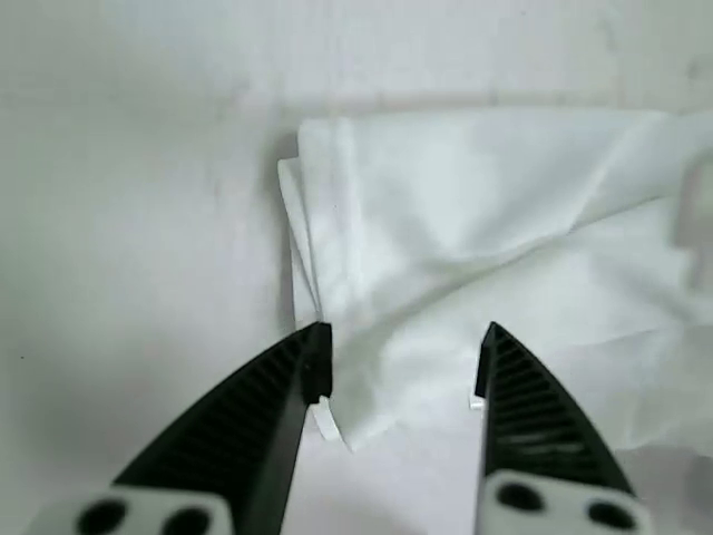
[request] How far does the spot at (123, 390) lie from the point of view of this shot? I need it in m.
[reply] 0.230 m
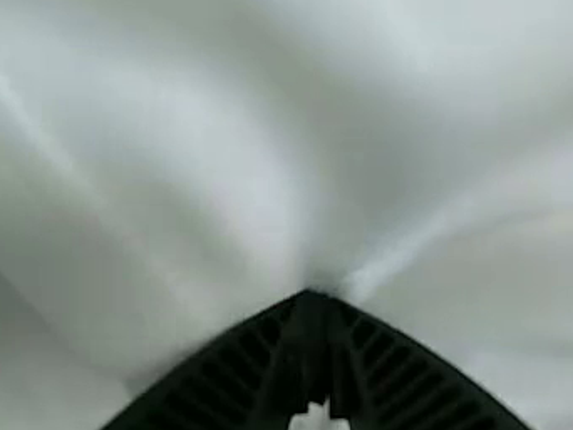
[request] How far does the white shirt seen at (498, 56) lie from the point of view of this shot? I need it in m.
[reply] 0.105 m
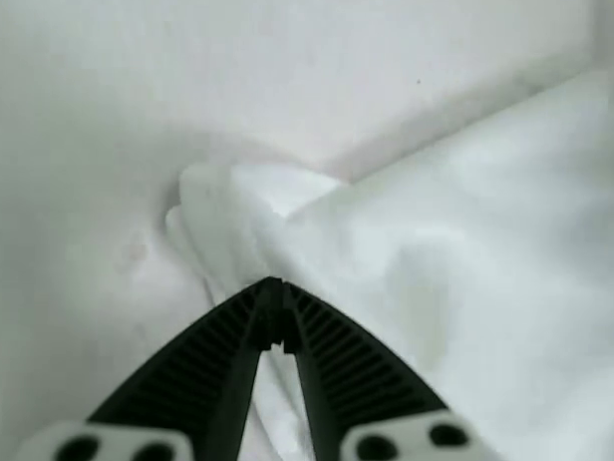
[request] How far does the spot at (234, 35) lie from the point of view of this shot? I need it in m.
[reply] 0.128 m
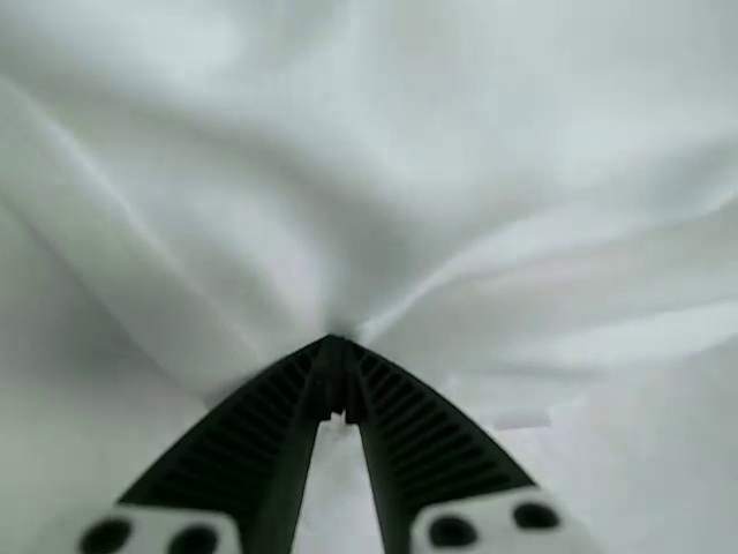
[request] How far does the spot at (494, 246) lie from the point of view of this shot? I need it in m.
[reply] 0.142 m
